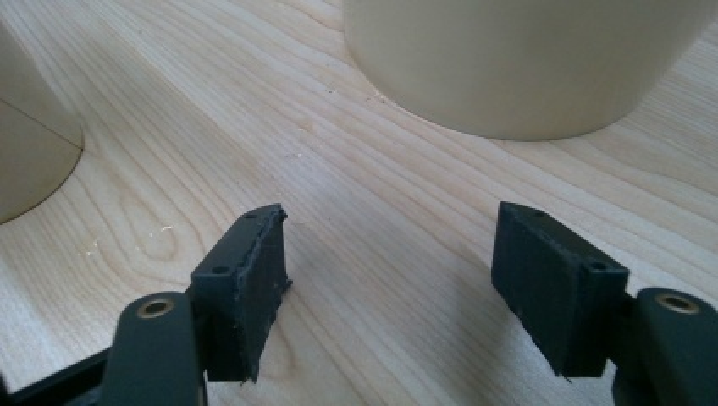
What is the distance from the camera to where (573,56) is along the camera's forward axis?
10.5 centimetres

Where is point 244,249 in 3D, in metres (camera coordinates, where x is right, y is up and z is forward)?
(-0.022, -0.009, 0.071)

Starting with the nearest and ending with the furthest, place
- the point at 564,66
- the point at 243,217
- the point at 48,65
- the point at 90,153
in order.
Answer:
the point at 243,217
the point at 564,66
the point at 90,153
the point at 48,65

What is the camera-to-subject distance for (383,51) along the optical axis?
0.133 m

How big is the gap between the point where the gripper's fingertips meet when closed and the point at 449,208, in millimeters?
22

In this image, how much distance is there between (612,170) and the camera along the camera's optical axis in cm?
12.7

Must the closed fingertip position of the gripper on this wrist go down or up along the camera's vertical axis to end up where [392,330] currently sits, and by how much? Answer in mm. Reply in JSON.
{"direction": "down", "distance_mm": 28}

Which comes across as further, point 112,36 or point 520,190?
point 112,36

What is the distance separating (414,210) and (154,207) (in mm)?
84

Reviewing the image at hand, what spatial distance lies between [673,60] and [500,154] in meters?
0.063

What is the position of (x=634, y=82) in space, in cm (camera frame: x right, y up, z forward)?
(9.0, 4.0, 12.0)

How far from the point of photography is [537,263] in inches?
2.81

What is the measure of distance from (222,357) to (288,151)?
0.264 ft

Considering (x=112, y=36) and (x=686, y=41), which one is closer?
(x=686, y=41)

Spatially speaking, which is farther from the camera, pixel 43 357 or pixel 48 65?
pixel 48 65

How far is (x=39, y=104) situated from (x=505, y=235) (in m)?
0.140

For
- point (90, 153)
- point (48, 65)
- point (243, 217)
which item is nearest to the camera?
point (243, 217)

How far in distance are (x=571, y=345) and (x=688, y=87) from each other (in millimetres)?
147

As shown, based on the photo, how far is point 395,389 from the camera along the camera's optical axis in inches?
3.62

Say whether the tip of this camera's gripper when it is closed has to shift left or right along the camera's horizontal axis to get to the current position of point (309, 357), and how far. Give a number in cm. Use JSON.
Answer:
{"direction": "left", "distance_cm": 2.2}

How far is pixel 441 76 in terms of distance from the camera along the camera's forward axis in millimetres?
123

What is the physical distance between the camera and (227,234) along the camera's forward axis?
3.08 inches

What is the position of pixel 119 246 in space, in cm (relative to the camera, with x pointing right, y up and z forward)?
(-7.3, -1.3, 11.2)

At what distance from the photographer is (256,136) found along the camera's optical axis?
0.442 ft

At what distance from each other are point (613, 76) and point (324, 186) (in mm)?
98

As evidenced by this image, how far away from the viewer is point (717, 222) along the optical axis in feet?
0.382

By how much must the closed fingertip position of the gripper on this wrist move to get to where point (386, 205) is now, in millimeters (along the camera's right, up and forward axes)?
(0, 6, 7)
